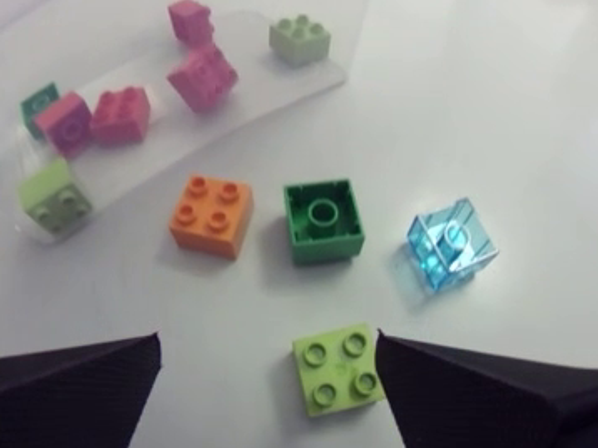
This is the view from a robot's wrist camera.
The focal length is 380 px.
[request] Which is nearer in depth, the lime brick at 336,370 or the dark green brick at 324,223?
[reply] the lime brick
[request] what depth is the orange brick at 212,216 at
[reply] 17.0 cm
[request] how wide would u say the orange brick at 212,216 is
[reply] 3.4 cm
